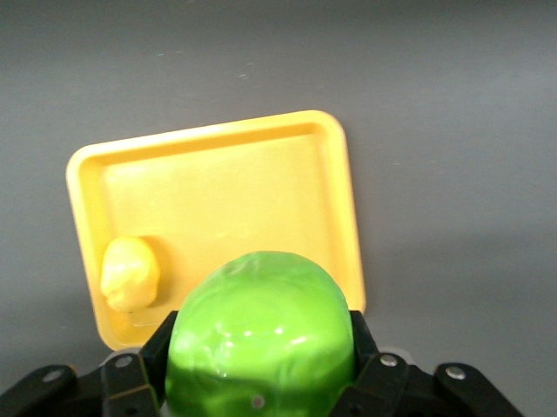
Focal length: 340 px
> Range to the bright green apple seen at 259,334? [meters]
0.110m
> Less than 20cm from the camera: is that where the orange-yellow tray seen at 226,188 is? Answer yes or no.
No
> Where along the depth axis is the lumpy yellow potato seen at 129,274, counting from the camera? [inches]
14.4in
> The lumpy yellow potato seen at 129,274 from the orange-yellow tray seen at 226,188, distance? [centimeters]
14.7cm
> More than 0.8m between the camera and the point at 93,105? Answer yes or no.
No
